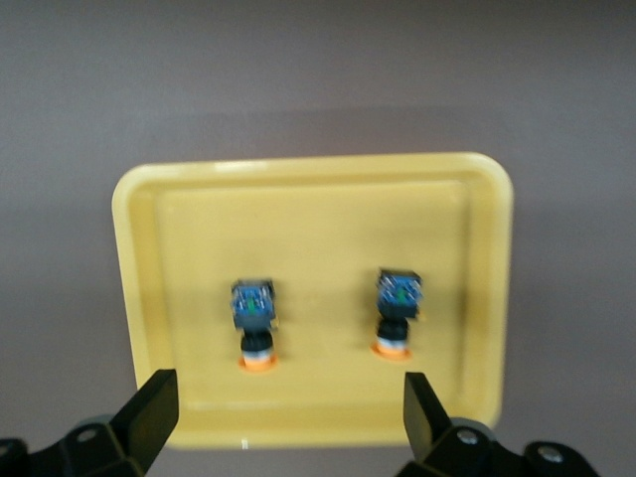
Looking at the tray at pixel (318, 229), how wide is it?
Roughly 33.7cm.
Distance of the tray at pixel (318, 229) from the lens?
Roughly 35.5cm.
